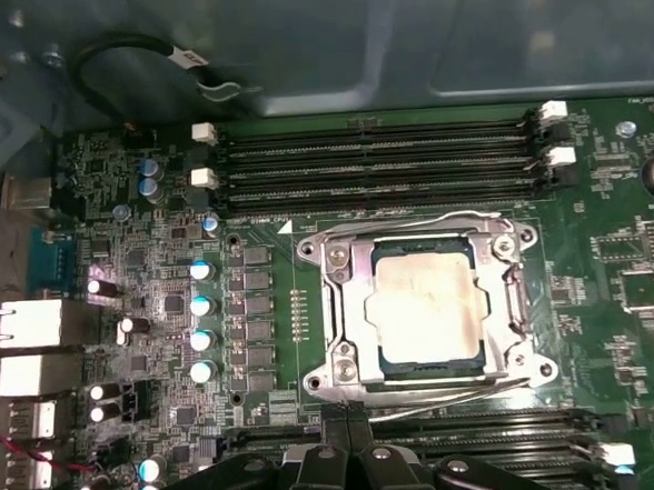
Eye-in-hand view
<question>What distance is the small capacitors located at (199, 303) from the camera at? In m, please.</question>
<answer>about 0.177 meters</answer>
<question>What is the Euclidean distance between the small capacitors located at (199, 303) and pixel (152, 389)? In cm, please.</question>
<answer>about 4.1 centimeters</answer>
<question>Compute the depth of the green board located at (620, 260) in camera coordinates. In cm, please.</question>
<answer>about 18.9 centimeters</answer>
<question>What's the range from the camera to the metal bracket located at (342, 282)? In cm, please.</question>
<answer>about 18.3 centimeters</answer>
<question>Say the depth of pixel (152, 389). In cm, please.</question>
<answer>about 17.8 centimeters</answer>
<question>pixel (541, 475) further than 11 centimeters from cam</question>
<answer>yes</answer>
